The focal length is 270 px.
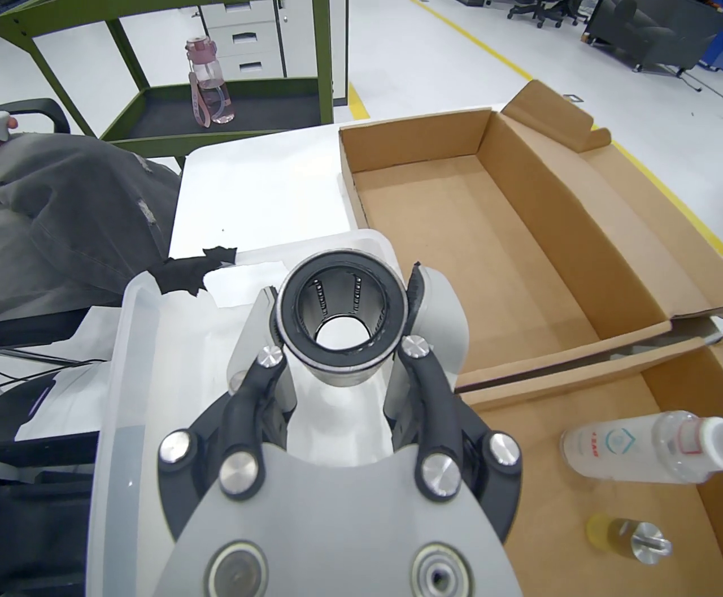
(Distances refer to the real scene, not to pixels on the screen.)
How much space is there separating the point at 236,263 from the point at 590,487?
0.33 meters

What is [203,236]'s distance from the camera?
34.7 cm

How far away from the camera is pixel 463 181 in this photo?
36.8cm

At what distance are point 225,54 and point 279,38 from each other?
1.033 feet

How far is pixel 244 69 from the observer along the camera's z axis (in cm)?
149.2

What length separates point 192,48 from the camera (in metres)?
0.68

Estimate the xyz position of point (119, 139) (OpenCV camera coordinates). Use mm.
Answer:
(-699, -443, 758)

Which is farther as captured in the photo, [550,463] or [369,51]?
[369,51]

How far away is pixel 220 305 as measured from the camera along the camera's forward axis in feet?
0.80

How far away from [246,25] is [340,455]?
6.442 feet

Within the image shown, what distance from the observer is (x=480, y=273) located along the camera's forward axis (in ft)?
0.97

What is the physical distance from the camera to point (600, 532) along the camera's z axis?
16.7cm

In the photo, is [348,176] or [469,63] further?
[469,63]

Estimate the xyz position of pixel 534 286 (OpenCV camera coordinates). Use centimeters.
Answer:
(19.4, -0.1, 28.3)

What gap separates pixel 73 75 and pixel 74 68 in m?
0.22

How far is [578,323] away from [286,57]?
1919 mm

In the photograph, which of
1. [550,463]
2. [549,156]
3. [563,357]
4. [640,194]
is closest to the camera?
[563,357]

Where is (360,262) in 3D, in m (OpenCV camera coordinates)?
(0.003, -0.010, 0.112)

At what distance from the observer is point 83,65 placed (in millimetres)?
2298

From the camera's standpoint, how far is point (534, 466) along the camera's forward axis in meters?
0.20

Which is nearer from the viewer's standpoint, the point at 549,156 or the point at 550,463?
the point at 550,463

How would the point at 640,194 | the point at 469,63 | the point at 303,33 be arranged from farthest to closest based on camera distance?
the point at 469,63, the point at 303,33, the point at 640,194

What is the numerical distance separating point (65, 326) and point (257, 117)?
2.482 ft
